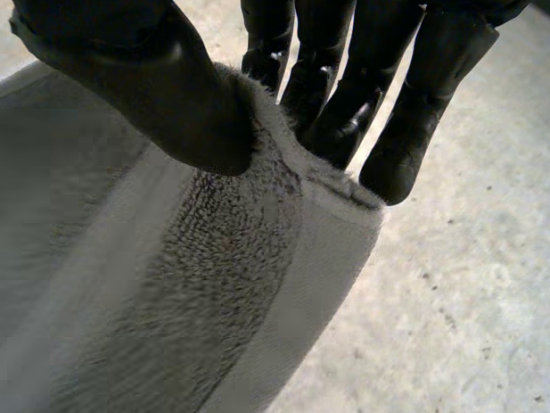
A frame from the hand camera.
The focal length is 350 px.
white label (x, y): not in view
